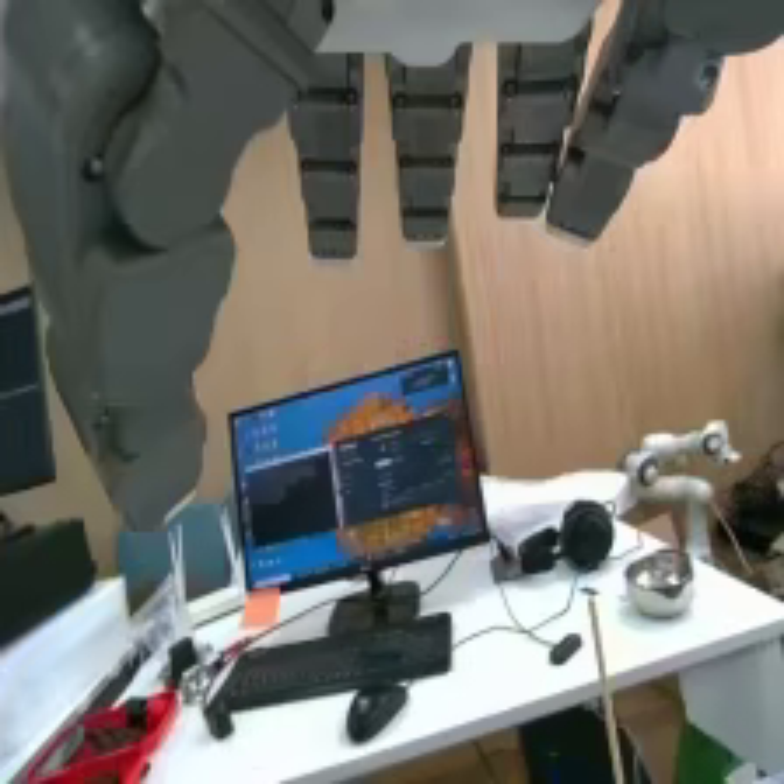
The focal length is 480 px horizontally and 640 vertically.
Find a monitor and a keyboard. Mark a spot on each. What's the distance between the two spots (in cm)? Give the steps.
Monitor: pixel (369, 474), depth ≈ 105.3 cm
Keyboard: pixel (421, 649), depth ≈ 84.3 cm
Gap across the image ≈ 23.0 cm
Depth gap = 105.3 - 84.3 = 21.0 cm
Straight-line distance = √(gap across the image² + depth gap²) = √(23.0² + 21.0²) = 31.1 cm
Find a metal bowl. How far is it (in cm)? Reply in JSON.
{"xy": [659, 582], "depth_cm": 78.0}
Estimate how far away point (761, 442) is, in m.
2.758
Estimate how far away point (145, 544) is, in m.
2.379
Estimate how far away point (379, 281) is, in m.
2.773
